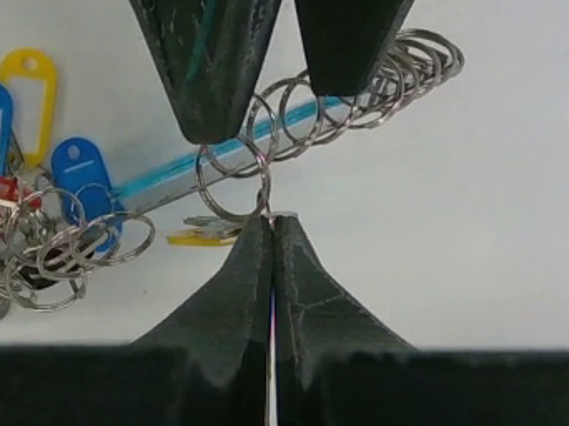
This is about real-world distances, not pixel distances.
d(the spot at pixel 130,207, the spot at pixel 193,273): 4.3 centimeters
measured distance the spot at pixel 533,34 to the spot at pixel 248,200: 25.0 centimeters
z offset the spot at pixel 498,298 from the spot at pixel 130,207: 13.7 centimeters
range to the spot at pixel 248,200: 31.2 centimeters
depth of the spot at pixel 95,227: 26.4 centimeters
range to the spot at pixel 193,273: 29.7 centimeters
